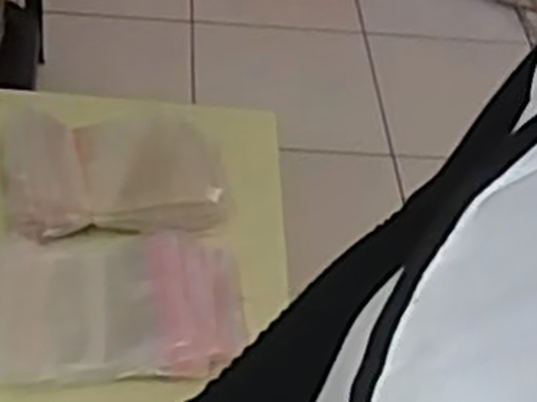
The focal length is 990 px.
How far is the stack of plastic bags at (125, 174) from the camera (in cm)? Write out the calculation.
Edges: (0, 174), (223, 174)
Physical span ≈ 18.9 cm
Span in pixels = 223 − 0 = 223 px
Depth = focal length × physical span ÷ span in pixels = 990 × 18.9 ÷ 223 = 83.9 cm
